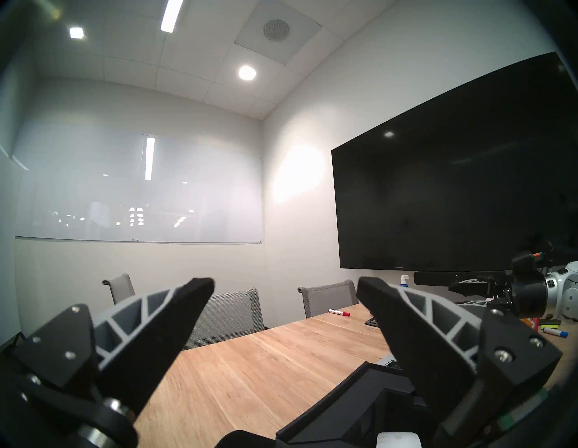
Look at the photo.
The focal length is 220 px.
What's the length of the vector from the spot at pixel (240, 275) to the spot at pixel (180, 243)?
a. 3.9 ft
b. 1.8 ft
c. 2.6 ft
c
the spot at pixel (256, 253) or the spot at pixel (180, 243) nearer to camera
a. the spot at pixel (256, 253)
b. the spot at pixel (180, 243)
b
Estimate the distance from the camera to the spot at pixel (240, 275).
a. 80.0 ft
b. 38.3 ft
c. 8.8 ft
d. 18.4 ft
c
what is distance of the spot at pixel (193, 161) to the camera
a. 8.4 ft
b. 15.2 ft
a
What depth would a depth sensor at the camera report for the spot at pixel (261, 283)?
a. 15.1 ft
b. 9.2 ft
b
